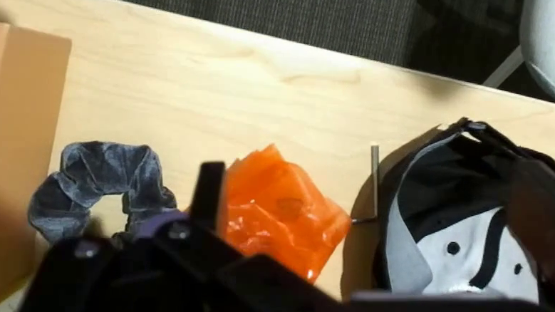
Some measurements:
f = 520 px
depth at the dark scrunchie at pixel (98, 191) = 13 in.
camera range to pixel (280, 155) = 14 in.
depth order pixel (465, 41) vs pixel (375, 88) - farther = Pixel (465, 41).
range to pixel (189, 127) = 14 in.
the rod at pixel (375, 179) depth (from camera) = 16 in.
